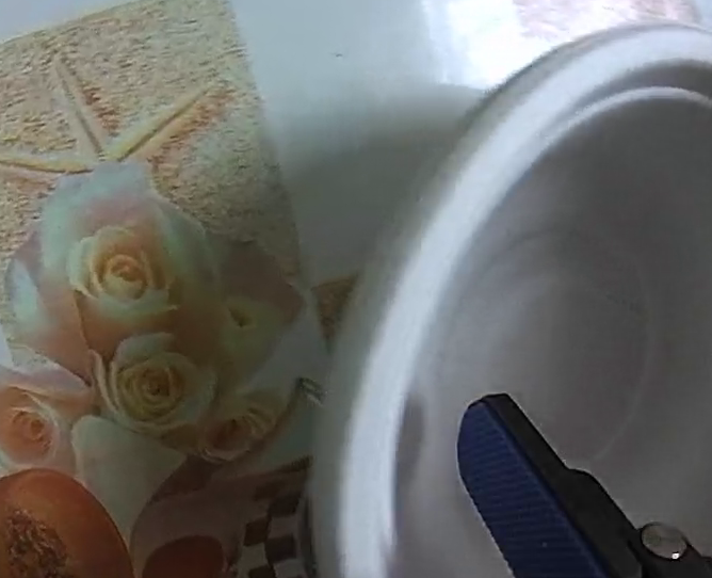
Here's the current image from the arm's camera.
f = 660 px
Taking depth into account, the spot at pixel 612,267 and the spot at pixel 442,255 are 7.6 cm apart.
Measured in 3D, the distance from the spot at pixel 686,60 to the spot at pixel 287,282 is 8.8 cm.
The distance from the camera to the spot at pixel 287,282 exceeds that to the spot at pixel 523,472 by 3.5 cm.
